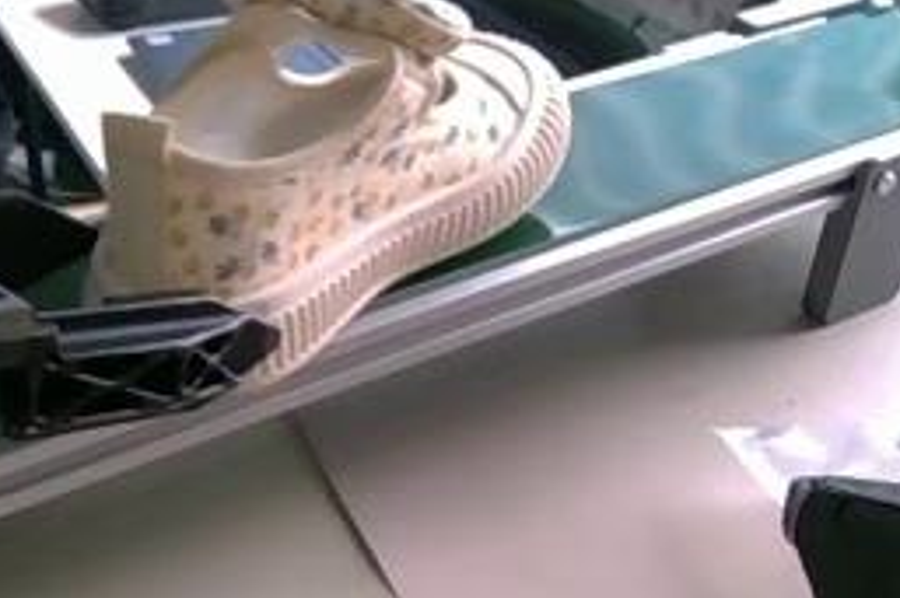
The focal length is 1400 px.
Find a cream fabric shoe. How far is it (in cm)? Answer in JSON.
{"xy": [281, 194], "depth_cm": 31.9}
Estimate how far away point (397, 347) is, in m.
0.379
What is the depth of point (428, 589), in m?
0.386
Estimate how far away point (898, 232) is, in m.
0.488
